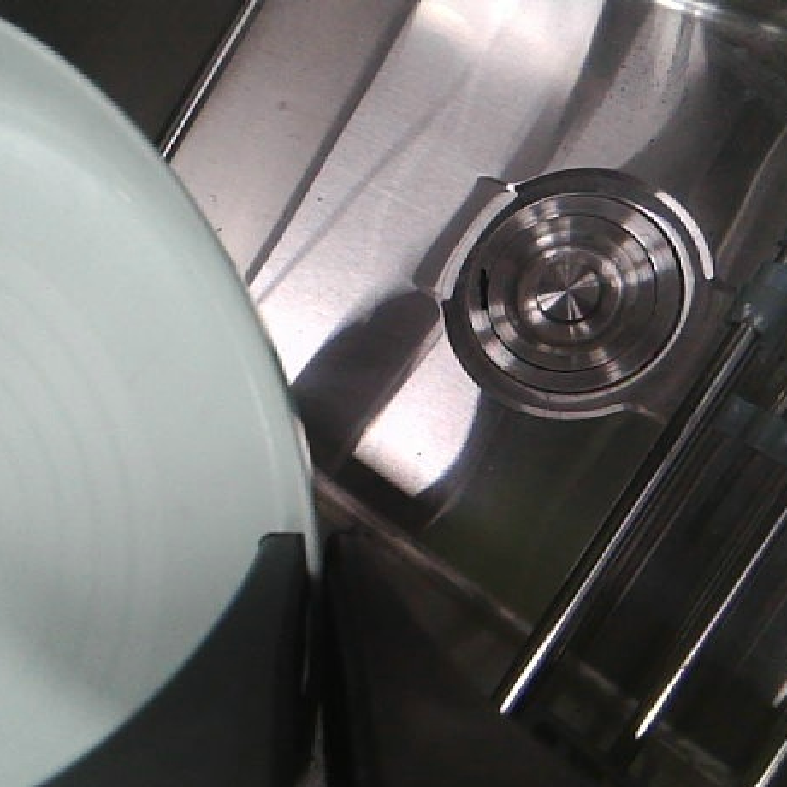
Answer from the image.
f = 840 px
- After a pan to centre the plate seen at x=36, y=445 that stops halfway, on which side of centre does the plate seen at x=36, y=445 remain, left or right?
= left
- If I poke the plate seen at x=36, y=445 on its left side, will it slide toward the centre of the photo?
= yes
